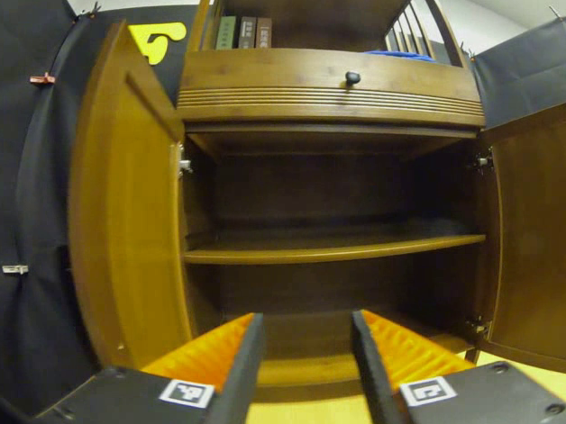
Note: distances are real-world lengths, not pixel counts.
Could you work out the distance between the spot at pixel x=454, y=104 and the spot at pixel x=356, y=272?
21.0 inches.

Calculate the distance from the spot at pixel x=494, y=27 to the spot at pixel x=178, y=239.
103.0 inches.

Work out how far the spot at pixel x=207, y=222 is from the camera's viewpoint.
24.2 inches.

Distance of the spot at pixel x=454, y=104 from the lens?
17.5 inches.

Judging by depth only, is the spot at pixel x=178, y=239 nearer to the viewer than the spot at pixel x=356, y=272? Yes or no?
Yes.

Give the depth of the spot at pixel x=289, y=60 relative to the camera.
17.2 inches.

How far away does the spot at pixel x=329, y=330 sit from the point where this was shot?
27.0 inches.

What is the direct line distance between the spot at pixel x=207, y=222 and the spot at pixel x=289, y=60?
16.1 inches.

